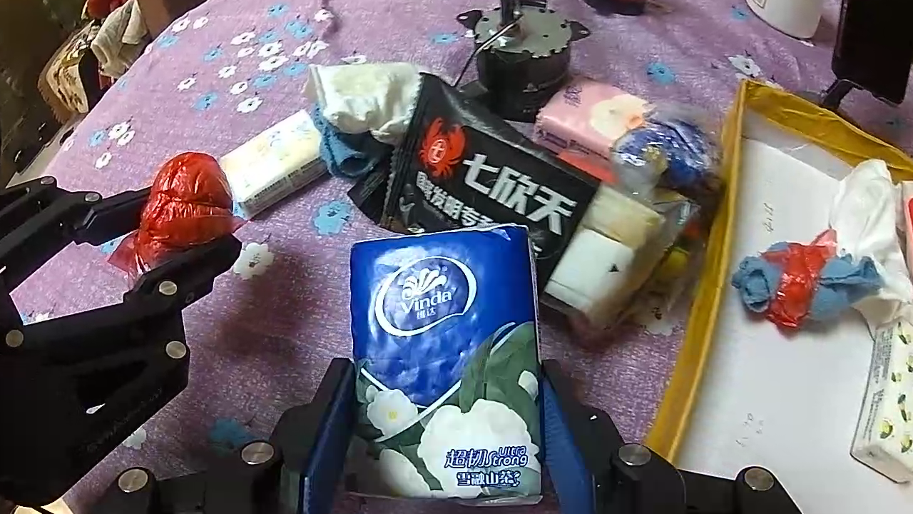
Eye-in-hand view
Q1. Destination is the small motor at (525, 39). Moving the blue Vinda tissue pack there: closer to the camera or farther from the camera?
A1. Farther.

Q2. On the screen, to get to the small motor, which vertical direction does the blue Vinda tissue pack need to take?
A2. Up.

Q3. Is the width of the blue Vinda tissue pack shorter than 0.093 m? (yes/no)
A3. Yes.

